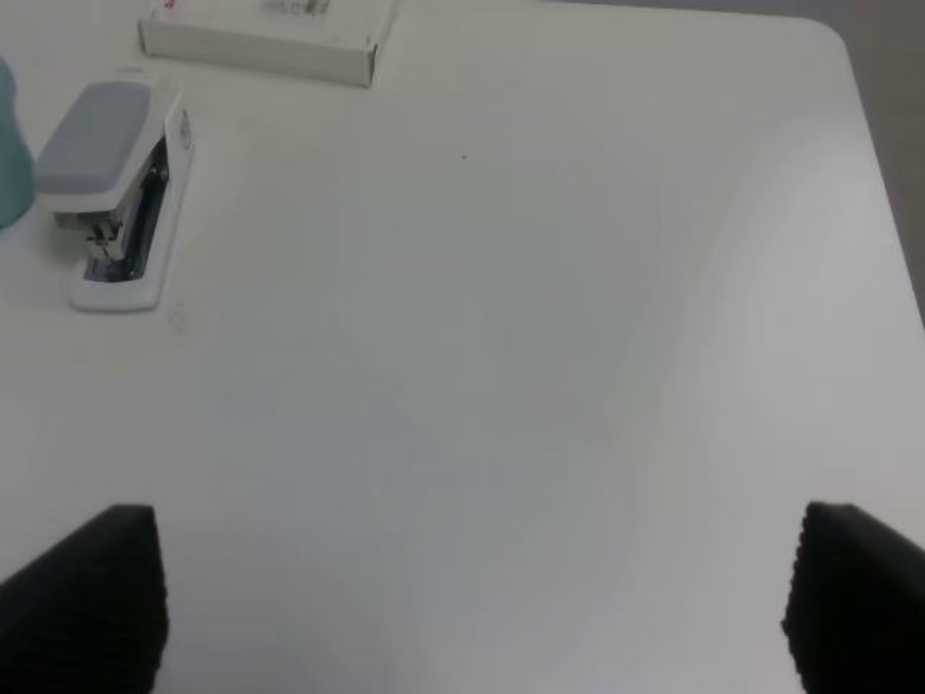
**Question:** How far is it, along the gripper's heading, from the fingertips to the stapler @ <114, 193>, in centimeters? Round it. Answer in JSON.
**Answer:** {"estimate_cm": 31}

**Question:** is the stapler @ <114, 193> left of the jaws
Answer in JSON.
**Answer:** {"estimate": true}

